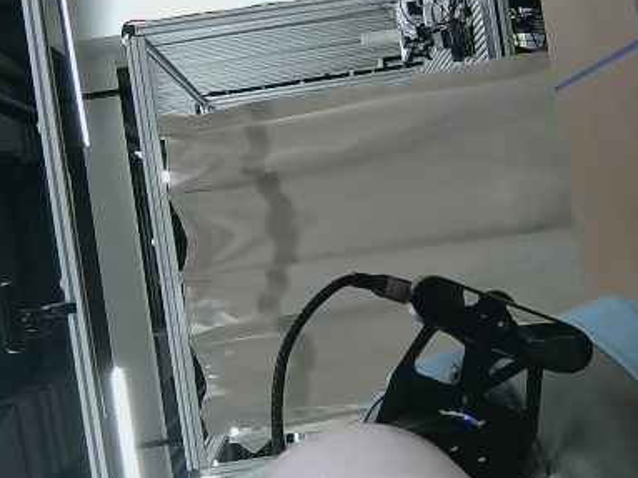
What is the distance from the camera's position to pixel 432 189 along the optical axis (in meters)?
1.989

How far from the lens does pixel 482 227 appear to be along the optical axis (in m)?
1.987

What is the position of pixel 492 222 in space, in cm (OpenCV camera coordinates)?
(44.9, -4.3, 198.5)

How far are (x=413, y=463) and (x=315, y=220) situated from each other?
169.1 centimetres

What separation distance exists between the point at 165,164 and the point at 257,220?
0.284 metres

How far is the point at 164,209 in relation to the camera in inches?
79.34

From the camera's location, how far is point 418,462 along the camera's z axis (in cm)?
32.9

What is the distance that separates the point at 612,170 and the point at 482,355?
0.830 m

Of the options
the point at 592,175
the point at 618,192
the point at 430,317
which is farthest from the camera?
the point at 592,175

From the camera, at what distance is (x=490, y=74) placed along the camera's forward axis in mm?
1968

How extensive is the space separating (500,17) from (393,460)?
72.64 inches

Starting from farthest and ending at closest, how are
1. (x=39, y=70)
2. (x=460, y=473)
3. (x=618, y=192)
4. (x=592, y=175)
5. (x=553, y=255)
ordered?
(x=553, y=255)
(x=39, y=70)
(x=592, y=175)
(x=618, y=192)
(x=460, y=473)

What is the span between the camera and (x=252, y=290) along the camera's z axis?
2.026m

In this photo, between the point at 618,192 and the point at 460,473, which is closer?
the point at 460,473

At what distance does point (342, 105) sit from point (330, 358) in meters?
0.662

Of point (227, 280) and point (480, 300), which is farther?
point (227, 280)

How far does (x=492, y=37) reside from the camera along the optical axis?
6.534 ft

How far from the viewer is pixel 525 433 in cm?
43.5

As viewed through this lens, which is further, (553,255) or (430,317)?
(553,255)

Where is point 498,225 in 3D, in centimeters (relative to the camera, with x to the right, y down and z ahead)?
(46.6, -3.5, 198.5)

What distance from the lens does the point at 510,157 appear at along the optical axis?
77.84 inches

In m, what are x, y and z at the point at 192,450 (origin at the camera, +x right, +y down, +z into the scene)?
(-0.330, 0.552, 2.034)

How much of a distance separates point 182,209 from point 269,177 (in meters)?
0.242
